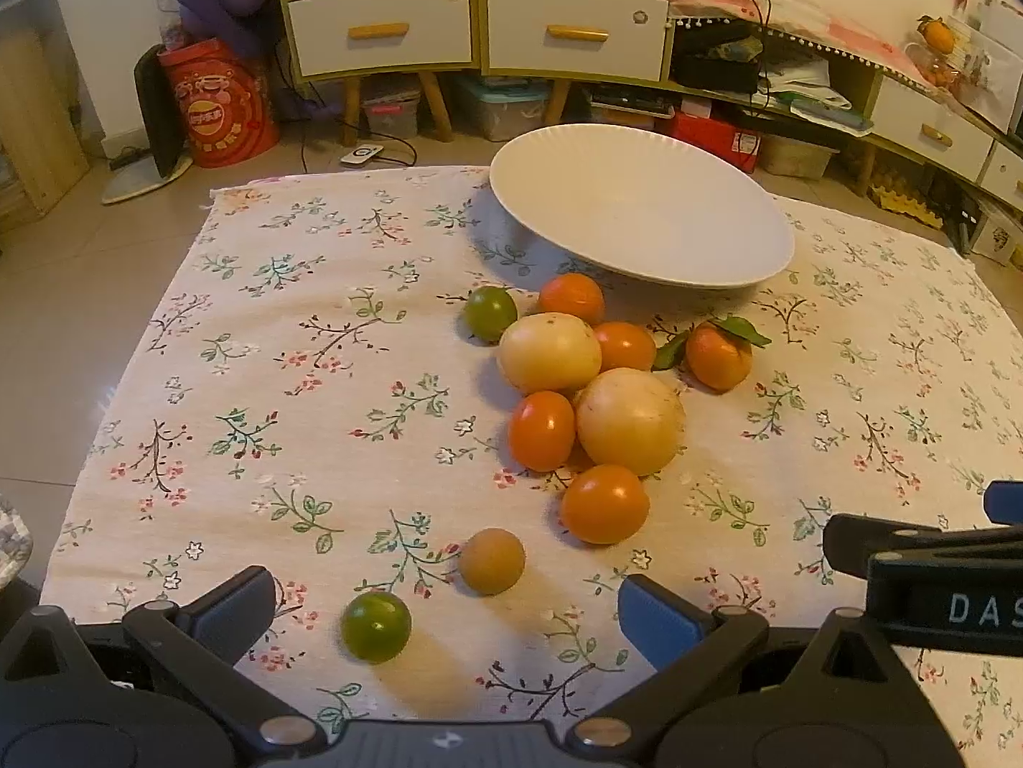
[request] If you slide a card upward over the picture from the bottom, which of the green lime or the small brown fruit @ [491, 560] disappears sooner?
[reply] the small brown fruit
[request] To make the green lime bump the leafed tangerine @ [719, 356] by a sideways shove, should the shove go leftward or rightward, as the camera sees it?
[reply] rightward
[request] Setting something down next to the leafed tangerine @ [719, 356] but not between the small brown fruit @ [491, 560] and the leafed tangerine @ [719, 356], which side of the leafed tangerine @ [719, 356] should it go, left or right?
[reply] right
